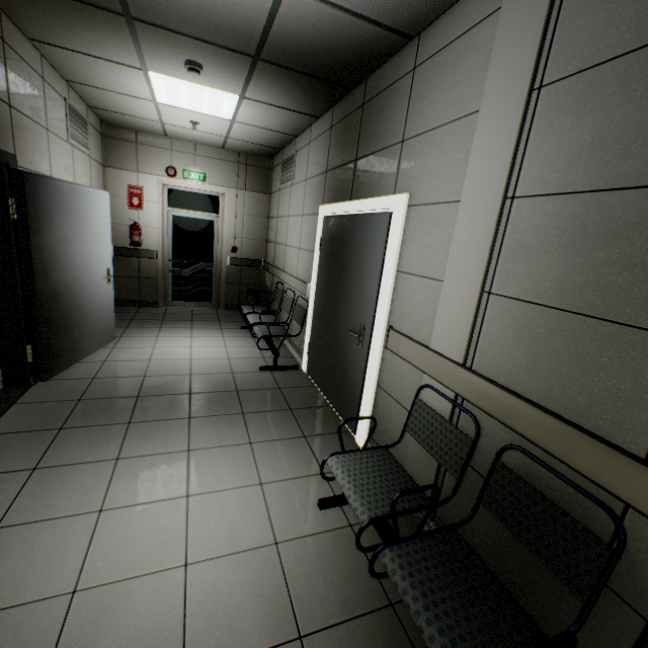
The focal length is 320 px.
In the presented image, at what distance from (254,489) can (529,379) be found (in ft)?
6.29

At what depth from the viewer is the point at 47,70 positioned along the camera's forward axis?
3525 millimetres

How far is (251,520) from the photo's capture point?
6.83ft

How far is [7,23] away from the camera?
109 inches

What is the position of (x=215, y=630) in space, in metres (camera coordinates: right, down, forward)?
(-0.50, 1.41, 1.50)

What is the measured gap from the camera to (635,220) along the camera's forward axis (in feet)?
3.87

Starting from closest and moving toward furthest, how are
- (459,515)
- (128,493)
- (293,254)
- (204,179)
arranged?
(459,515)
(128,493)
(293,254)
(204,179)

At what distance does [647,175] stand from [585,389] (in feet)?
2.67

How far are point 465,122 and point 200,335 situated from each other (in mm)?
4767

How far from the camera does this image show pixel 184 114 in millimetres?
4691

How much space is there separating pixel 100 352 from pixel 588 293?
5043 millimetres

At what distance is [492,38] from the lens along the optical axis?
5.79ft

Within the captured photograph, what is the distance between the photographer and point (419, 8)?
81.9 inches

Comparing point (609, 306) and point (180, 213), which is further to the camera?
point (180, 213)

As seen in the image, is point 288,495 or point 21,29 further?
point 21,29

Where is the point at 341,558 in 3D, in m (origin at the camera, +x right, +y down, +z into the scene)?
(0.10, 1.38, 1.91)

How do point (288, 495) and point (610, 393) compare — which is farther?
point (288, 495)

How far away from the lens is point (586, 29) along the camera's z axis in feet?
4.39

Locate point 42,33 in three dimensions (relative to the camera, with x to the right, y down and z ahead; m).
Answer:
(-2.57, -2.65, 2.96)

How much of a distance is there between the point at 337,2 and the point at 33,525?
3724 millimetres

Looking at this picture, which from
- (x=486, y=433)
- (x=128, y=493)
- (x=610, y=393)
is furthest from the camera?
(x=128, y=493)

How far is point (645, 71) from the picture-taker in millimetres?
1161

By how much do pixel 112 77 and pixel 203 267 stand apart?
3.76 m
